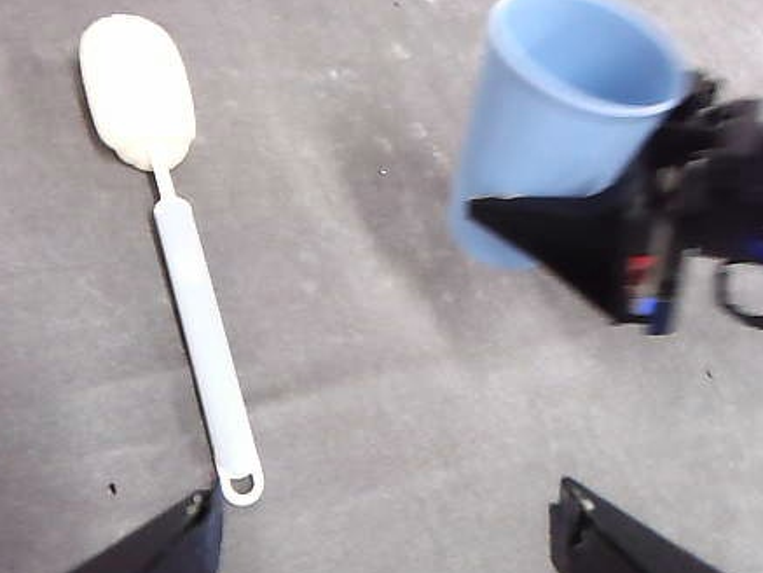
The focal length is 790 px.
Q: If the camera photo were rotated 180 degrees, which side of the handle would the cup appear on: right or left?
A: Left
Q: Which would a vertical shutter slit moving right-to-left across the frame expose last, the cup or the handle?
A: The handle
